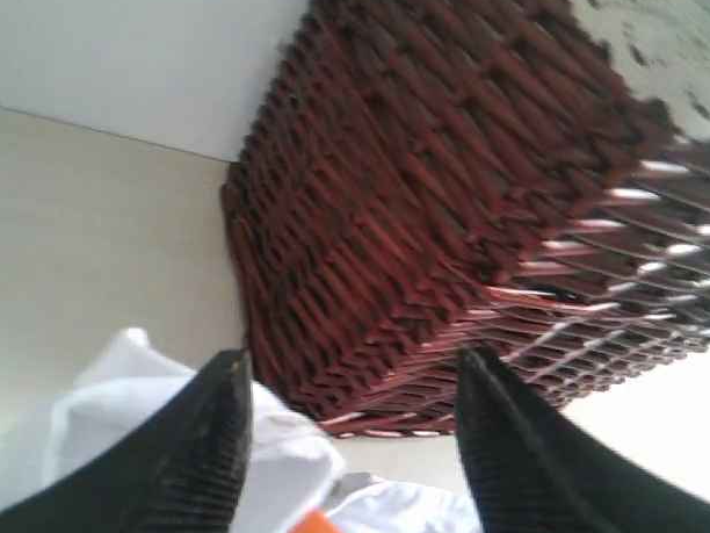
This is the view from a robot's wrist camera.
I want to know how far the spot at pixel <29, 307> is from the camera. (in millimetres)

about 347 millimetres

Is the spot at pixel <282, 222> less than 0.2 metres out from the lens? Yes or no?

no

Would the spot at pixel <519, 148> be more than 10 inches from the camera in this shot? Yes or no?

no

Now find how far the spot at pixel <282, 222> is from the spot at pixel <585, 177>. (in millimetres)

about 220 millimetres

